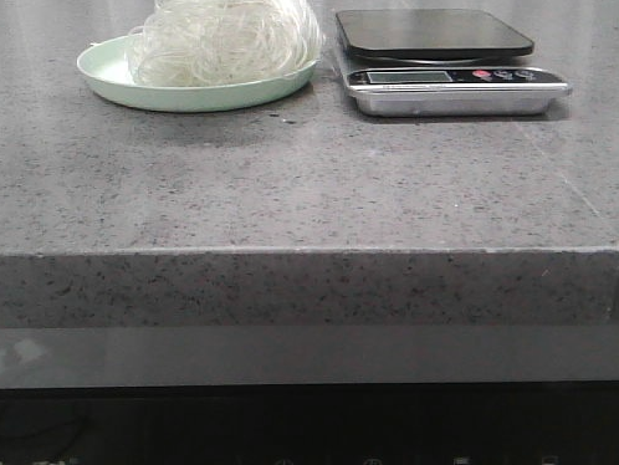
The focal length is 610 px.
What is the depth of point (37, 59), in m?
0.879
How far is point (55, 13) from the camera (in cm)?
86.9
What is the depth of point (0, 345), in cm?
29.7
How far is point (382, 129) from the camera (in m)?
0.393
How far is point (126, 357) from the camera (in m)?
0.301
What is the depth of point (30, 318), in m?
0.271
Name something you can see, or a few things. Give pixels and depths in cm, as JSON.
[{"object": "silver black kitchen scale", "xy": [438, 62], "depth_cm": 43.2}]
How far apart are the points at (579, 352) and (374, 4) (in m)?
0.690
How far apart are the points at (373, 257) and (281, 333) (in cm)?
6.9
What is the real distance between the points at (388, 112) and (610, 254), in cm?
16.7
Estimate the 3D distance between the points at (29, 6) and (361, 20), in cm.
47.5
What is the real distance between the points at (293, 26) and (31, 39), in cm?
57.5
